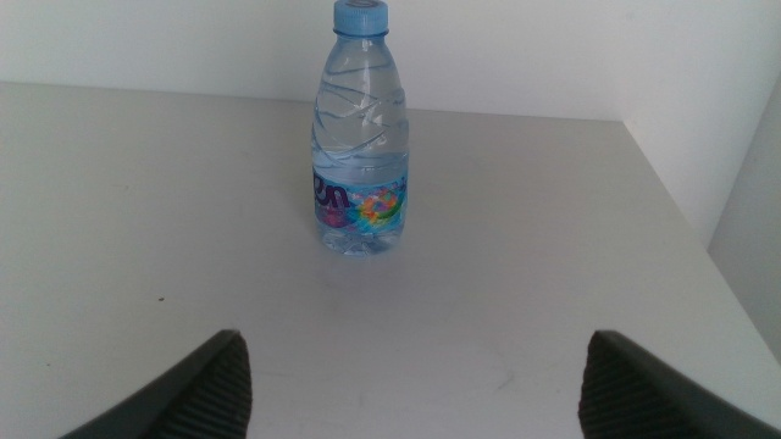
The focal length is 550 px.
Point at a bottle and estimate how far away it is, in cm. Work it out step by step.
Location: (359, 126)
Opposite edges: (313, 128), (408, 128)
Span in the image = 408 - 313 = 95 px
Real span ≈ 6.2 cm
Depth = focal length · real span / span in the image = 550 · 6.2 / 95 = 35.9 cm
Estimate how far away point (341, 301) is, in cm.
34.8
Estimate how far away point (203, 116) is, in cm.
60.4
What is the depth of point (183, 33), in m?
0.596
